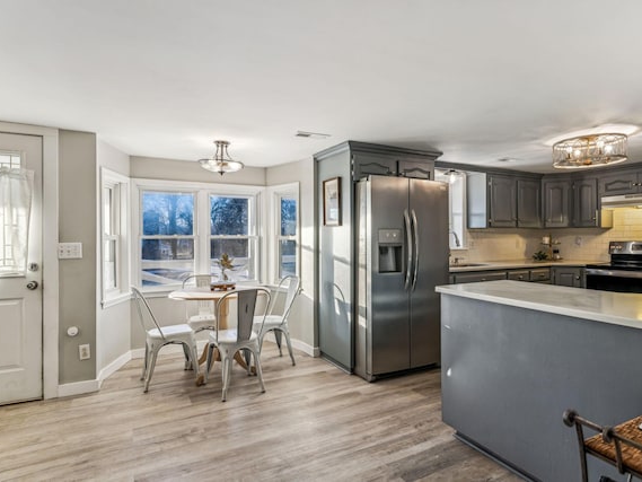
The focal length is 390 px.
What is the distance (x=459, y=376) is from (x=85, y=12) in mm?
2725

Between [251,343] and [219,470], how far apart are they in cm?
120

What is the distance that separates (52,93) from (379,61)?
6.63ft

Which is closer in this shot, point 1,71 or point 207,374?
point 1,71

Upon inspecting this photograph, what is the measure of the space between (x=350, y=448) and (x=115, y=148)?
3454 mm

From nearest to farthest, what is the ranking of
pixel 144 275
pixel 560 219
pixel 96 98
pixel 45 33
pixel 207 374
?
1. pixel 45 33
2. pixel 96 98
3. pixel 207 374
4. pixel 144 275
5. pixel 560 219

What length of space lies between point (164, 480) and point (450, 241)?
4.23 meters

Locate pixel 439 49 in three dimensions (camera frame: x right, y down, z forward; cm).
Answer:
(56, -92, 185)

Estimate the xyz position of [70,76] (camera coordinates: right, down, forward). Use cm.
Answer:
(-139, -92, 214)

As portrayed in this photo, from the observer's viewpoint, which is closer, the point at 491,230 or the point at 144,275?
the point at 144,275

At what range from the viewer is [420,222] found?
380 cm

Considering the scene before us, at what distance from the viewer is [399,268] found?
376 cm

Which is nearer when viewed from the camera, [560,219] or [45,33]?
[45,33]

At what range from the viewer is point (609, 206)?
4.90m

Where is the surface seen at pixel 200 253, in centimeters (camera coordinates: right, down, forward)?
(-145, 15, 463)

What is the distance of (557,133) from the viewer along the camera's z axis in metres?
3.36

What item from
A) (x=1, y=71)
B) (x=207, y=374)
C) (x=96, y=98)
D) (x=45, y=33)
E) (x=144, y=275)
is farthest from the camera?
(x=144, y=275)

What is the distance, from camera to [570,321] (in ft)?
6.18

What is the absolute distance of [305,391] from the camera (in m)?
3.36

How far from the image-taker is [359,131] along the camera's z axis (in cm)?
330

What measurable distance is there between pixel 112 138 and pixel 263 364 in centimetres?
263

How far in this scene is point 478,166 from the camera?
496cm

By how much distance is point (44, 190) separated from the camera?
314 cm
